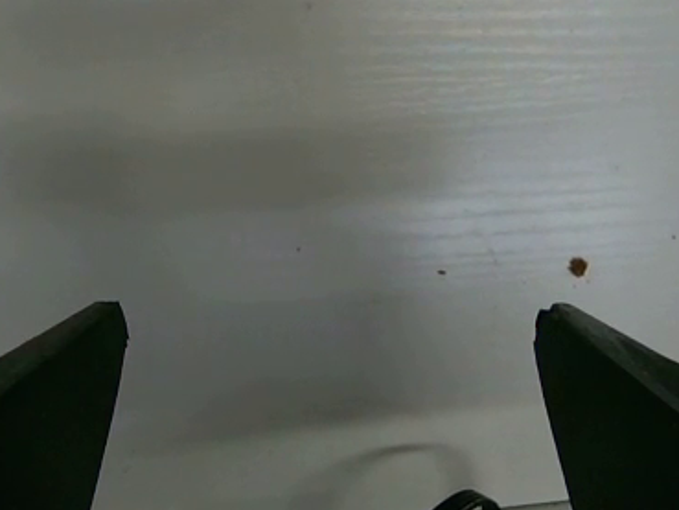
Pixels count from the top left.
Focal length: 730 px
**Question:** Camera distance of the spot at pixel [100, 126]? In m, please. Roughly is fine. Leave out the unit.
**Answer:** 0.19

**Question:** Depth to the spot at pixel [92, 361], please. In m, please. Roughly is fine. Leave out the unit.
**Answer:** 0.13

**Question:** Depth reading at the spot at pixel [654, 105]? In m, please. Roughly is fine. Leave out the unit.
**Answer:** 0.19

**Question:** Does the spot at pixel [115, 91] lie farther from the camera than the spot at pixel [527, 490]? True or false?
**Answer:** false

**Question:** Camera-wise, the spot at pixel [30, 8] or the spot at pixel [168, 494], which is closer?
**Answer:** spot at pixel [30, 8]

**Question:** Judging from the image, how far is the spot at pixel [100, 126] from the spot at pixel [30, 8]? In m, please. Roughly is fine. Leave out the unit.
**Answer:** 0.03

